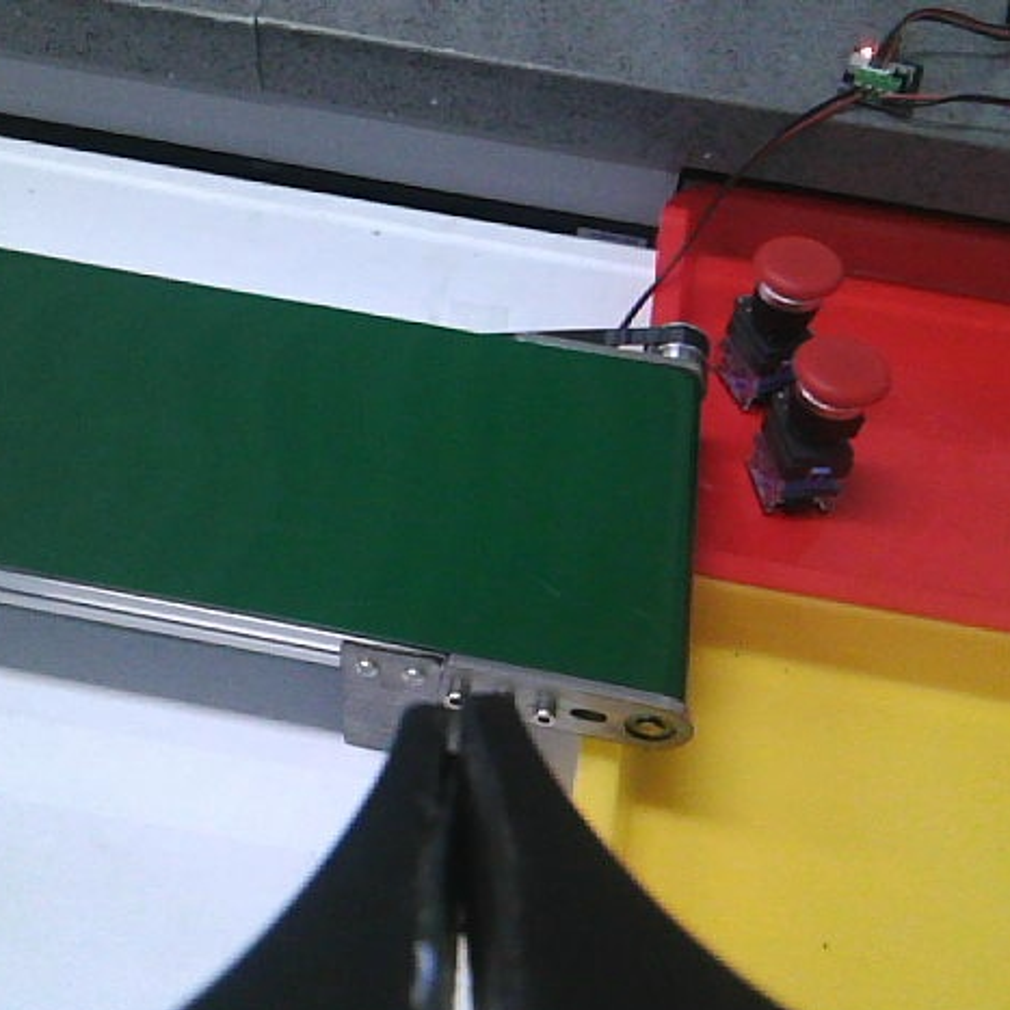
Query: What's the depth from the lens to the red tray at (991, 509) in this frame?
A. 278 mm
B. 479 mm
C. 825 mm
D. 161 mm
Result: B
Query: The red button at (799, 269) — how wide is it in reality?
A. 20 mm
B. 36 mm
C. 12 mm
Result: B
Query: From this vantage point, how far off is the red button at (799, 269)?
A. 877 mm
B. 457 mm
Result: B
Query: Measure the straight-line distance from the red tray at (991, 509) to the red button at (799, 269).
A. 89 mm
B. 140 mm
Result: B
